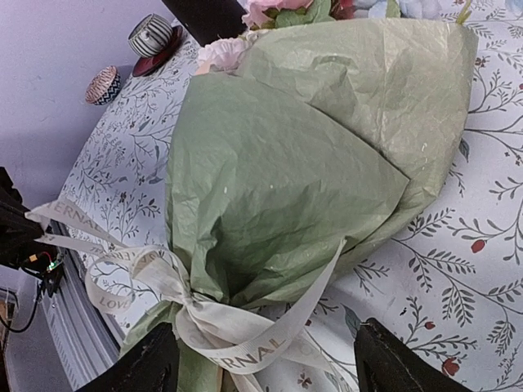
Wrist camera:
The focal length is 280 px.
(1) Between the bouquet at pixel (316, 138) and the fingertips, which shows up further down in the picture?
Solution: In the picture, the fingertips appear further down.
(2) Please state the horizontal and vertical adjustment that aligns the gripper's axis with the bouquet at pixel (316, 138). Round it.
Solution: Move 3 cm to the right and 5 cm up to align with the bouquet at pixel (316, 138).
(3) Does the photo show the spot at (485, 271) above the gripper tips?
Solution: Yes.
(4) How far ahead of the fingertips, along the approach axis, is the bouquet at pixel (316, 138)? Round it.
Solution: Still 8 cm.
